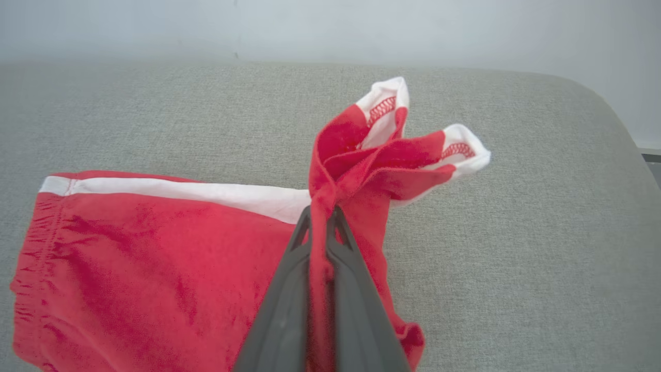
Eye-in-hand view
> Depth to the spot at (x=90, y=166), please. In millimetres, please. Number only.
217
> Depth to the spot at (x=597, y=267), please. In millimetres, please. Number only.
188
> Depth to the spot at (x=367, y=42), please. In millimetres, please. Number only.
392
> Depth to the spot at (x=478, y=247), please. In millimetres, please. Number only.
191
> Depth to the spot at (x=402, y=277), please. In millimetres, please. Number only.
181
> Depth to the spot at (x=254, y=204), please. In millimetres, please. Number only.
184
